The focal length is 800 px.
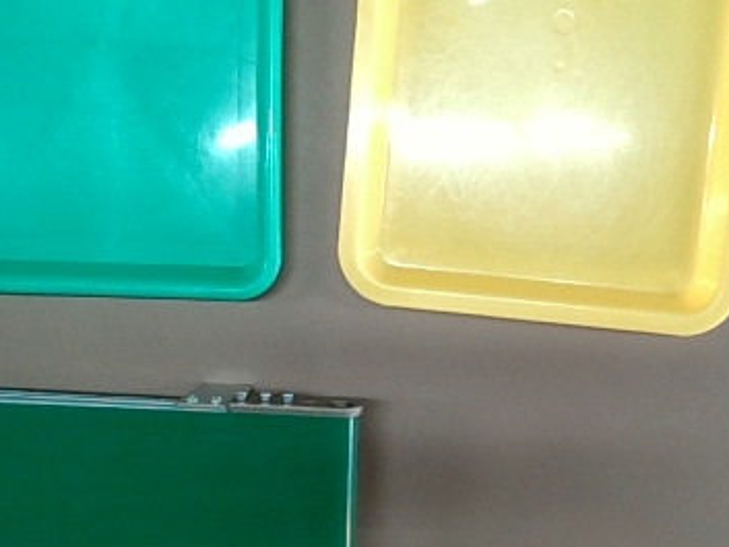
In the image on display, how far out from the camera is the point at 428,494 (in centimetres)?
56.0

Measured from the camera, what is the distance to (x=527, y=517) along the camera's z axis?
1.812 ft

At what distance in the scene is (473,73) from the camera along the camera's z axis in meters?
0.534

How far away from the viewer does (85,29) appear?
0.567m

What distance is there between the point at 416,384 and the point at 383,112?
0.613 ft

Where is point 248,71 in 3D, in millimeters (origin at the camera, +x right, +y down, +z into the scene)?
(-76, -135, 554)

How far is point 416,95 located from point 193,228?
0.177 m

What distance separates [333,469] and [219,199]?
0.658 feet

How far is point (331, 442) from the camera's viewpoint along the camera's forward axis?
0.497 metres

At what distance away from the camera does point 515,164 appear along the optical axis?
53.5 cm

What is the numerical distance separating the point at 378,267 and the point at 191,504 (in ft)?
0.636

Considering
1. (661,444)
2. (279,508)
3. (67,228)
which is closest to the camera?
(279,508)

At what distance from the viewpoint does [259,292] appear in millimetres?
543

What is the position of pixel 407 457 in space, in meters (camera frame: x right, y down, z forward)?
(0.031, 0.130, 0.560)

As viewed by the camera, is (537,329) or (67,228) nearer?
(537,329)

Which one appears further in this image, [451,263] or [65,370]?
[65,370]

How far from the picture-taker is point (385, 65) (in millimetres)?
533

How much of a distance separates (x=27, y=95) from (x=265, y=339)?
0.231 m

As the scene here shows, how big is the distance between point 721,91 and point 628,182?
8.4 centimetres

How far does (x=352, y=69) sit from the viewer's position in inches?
21.46

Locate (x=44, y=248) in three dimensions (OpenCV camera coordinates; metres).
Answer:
(-0.221, -0.016, 0.582)

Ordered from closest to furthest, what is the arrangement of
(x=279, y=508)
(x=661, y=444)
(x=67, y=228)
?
(x=279, y=508)
(x=661, y=444)
(x=67, y=228)
